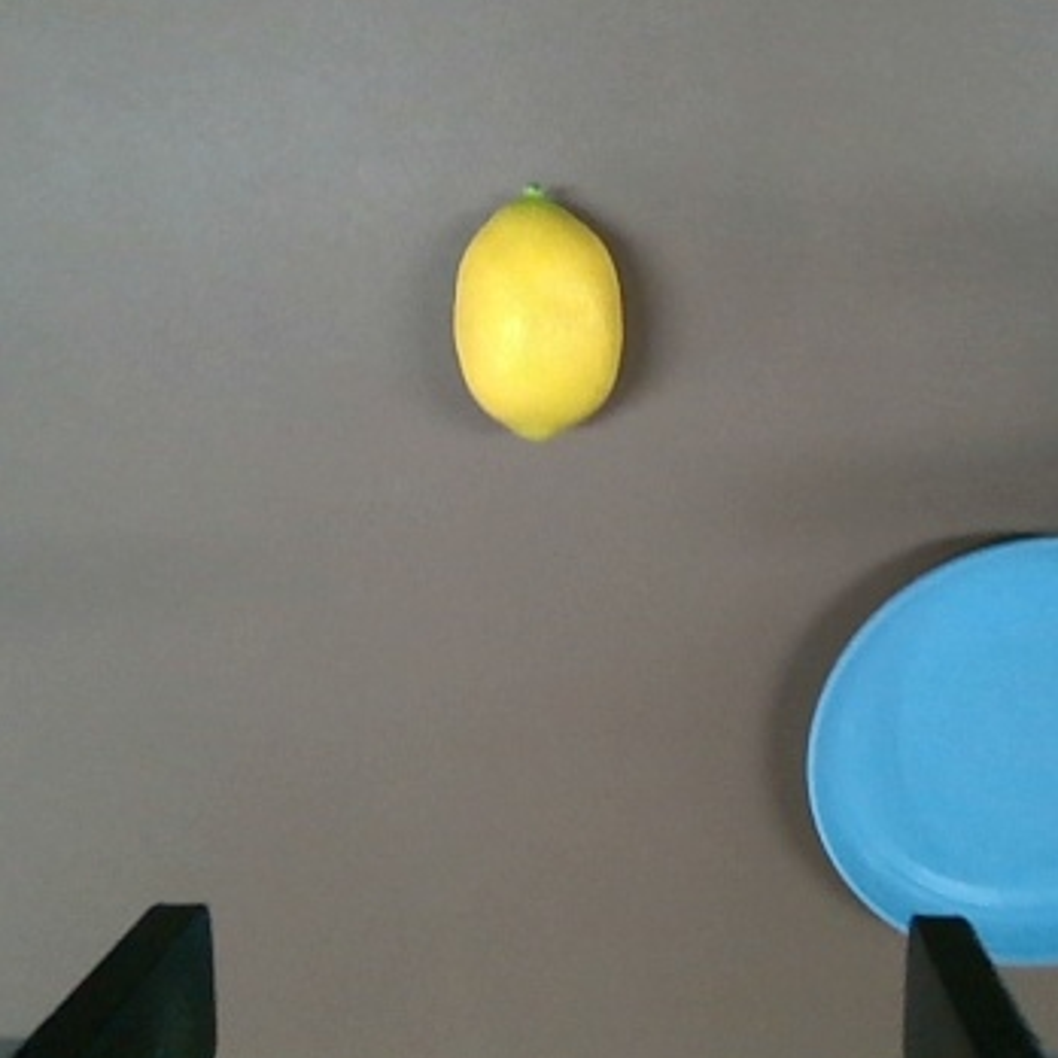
Question: In a 1x2 grid whose cells are indexed by decreasing x, which cell contains the blue plate at pixel 1047,734, column 0 or column 1?
Answer: Column 0.

Question: At the same range, which of the lemon or the blue plate at pixel 1047,734 would return fewer points to a depth camera?
Answer: The lemon.

Question: Which word should not go in the gap of 'in real life, the blue plate at pixel 1047,734 is ___ than the lemon', smaller or bigger?
Answer: Smaller.

